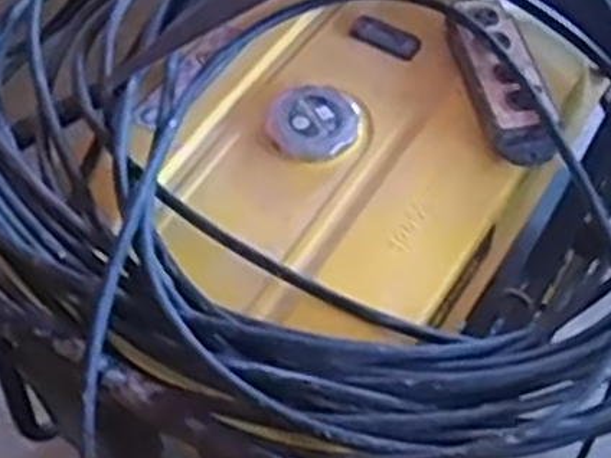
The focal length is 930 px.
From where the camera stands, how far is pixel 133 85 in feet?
3.155

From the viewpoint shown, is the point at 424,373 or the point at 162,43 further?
the point at 162,43

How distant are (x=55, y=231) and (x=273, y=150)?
21.7 centimetres

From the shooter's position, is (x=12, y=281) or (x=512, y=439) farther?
(x=12, y=281)

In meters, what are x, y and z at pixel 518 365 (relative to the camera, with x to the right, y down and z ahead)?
(0.178, 0.114, 0.764)

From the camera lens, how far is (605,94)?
104.8 centimetres

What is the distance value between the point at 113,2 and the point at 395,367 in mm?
531

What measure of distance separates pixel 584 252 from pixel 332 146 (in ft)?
1.211

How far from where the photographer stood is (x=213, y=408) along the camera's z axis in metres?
0.775

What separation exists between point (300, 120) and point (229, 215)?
0.421 ft

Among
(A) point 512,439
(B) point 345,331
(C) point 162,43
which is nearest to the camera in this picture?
(A) point 512,439

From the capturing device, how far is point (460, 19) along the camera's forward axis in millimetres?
1004

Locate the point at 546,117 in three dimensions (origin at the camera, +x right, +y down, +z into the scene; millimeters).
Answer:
(238, -111, 902)

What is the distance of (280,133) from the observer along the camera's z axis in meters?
0.950

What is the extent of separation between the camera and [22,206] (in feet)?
2.944

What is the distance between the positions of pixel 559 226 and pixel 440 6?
0.312 metres

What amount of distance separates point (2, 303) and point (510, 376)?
42.4cm

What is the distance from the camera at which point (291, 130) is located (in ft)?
3.124

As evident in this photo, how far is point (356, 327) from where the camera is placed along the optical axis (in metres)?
0.842

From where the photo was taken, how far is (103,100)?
3.310ft

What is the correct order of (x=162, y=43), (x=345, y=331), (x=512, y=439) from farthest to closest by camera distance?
(x=162, y=43)
(x=345, y=331)
(x=512, y=439)

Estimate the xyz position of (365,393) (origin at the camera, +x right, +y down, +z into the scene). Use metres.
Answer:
(0.049, 0.134, 0.755)

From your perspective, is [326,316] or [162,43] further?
[162,43]
